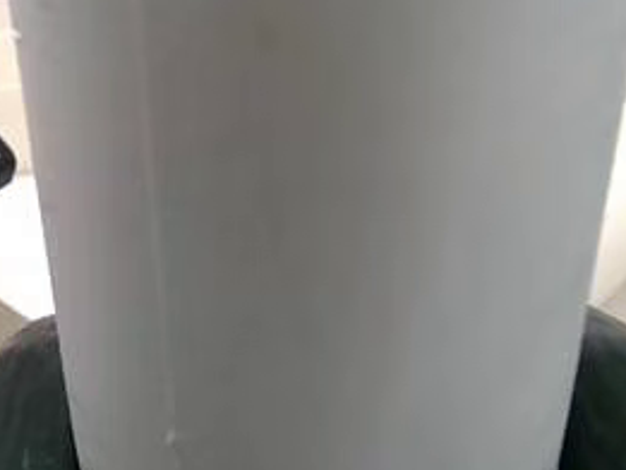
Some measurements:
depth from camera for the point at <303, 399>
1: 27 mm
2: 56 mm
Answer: 2
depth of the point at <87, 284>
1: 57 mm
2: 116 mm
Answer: 1
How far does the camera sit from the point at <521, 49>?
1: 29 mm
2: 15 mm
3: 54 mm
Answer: 3
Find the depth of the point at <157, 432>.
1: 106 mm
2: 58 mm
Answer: 2
